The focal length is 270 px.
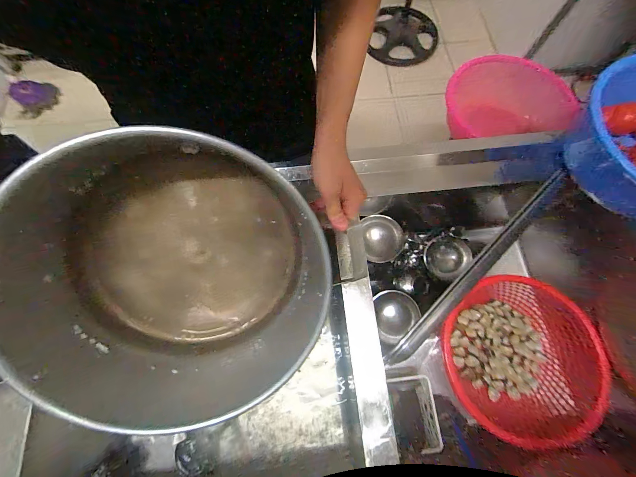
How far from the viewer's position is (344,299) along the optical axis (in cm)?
47.2

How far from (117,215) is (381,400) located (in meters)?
0.507

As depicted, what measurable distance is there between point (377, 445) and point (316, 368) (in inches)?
9.95

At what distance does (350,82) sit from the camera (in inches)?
12.78

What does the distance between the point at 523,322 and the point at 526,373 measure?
0.120 metres

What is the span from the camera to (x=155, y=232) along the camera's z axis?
46.2 cm

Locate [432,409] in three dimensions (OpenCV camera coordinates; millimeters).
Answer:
(251, 376, 599)

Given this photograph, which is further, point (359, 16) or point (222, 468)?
point (222, 468)

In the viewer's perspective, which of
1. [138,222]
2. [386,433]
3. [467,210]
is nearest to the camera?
[386,433]

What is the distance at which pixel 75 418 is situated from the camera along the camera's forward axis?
32.2 centimetres

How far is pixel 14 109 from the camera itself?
4.808 feet

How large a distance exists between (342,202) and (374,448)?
367mm

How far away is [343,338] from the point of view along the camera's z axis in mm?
638

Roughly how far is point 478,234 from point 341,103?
54.3cm

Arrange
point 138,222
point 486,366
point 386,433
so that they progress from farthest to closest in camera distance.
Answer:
point 486,366, point 138,222, point 386,433

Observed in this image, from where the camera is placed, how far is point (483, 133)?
830 millimetres

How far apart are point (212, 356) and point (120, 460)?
29.9 centimetres

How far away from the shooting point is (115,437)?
1.815 feet

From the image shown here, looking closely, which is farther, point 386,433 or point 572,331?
point 572,331

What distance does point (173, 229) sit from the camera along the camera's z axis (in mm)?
471

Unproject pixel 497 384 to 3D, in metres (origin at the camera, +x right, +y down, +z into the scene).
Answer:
(0.432, 0.352, 0.655)

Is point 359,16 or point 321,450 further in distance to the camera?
point 321,450

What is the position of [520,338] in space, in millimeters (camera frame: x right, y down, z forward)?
(506, 250, 680)
